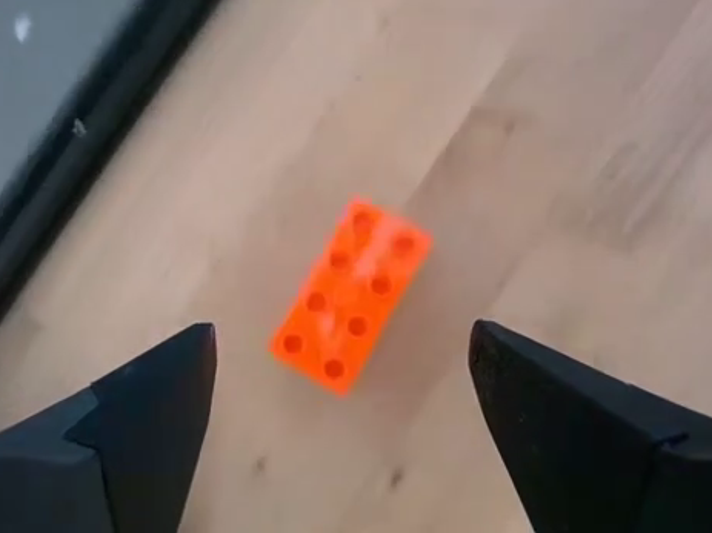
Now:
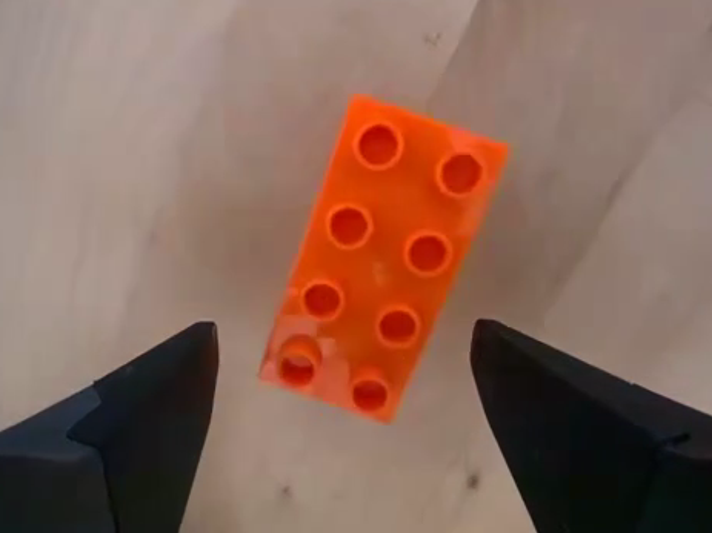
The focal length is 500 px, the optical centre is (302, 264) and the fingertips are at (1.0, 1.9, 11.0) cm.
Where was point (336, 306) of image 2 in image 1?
[323, 307]
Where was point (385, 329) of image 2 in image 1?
[350, 326]
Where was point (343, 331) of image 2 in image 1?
[325, 323]
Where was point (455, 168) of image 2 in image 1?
[401, 243]
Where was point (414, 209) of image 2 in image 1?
[376, 261]
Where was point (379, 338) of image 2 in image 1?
[346, 331]
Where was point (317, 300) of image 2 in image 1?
[314, 301]
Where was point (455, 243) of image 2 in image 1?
[396, 282]
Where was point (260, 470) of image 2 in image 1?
[245, 442]
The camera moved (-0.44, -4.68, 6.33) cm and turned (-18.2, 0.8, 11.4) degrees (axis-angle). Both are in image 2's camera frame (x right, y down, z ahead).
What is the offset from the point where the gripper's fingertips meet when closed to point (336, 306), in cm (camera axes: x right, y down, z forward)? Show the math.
Same point in image 1: (323, 307)
Lens distortion: small
With the camera's turn undone = (323, 307) rotated by (18.2, -0.8, -11.4) degrees = (309, 143)
Shift in y = 143 - 306 = -163 px
Pixels from centre = 143 - 264 = -121 px
Depth = (focal length * move down - pixels from centre * move ahead) / shift = (500 * (-4.68) - (-121) * 6.33) / (-163) = (-2340 - (-765.93)) / (-163) = -1574.07 / (-163) = 9.7 cm
Right of the camera = (x - centre x) * depth / focal length = (336 - 302) * 9.7 / 500 = 0.7 cm
Down from the camera = (y - centre y) * depth / focal length = (306 - 264) * 9.7 / 500 = 0.8 cm
From the fingertips = (right, down, depth) - fingertips = (0.7, 0.8, 9.7) - (1.0, 1.9, 11.0) = (-0.3, -1.1, -1.3) cm
Between the fingers? maybe
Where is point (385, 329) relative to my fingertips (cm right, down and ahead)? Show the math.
Same point in image 1: (350, 326)
Lens distortion: small
With the camera's turn undone = (350, 326) rotated by (18.2, -0.8, -11.4) degrees = (339, 156)
Shift in y = 156 - 329 = -173 px
Pixels from centre = 156 - 264 = -108 px
Depth = (focal length * move down - pixels from centre * move ahead) / shift = (500 * (-4.68) - (-108) * 6.33) / (-173) = (-2340 - (-683.64)) / (-173) = -1656.36 / (-173) = 9.6 cm
Right of the camera = (x - centre x) * depth / focal length = (385 - 302) * 9.6 / 500 = 1.6 cm
Down from the camera = (y - centre y) * depth / focal length = (329 - 264) * 9.6 / 500 = 1.2 cm
From the fingertips = (right, down, depth) - fingertips = (1.6, 1.2, 9.6) - (1.0, 1.9, 11.0) = (0.6, -0.7, -1.4) cm
Between the fingers? maybe
